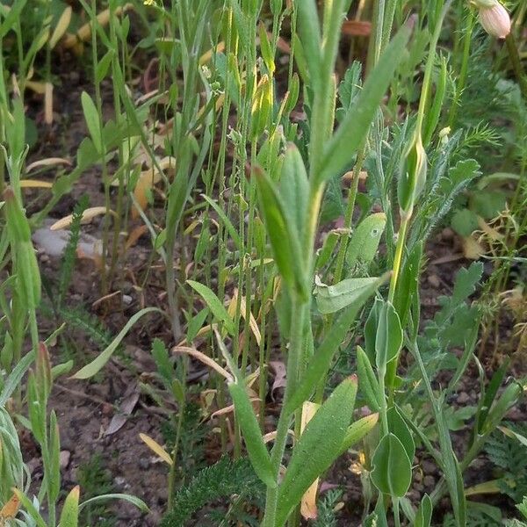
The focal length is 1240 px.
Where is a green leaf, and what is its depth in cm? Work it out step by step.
Pixel: (362, 109)
Endpoints: (325, 179), (404, 28)
Span in the image = √((404 - 325)² + (179 - 28)²) = 170 px
Physical span ≈ 5.0 cm
Depth = focal length × physical span / span in the image = 1240 × 5.0 / 170 = 36.5 cm
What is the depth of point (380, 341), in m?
0.437
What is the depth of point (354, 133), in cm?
36.4
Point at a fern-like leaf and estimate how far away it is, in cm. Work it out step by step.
Pixel: (212, 489)
Endpoints: (160, 524), (252, 469)
Span in the image = √((252 - 160)² + (524 - 469)²) = 107 px
Physical span ≈ 4.5 cm
Depth = focal length × physical span / span in the image = 1240 × 4.5 / 107 = 52.1 cm
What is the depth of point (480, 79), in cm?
68.0
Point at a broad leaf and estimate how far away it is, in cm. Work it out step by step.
Pixel: (392, 467)
Endpoints: (387, 434), (395, 496)
Span in the image = √((395 - 387)² + (496 - 434)²) = 63 px
Physical span ≈ 2.3 cm
Depth = focal length × physical span / span in the image = 1240 × 2.3 / 63 = 45.3 cm
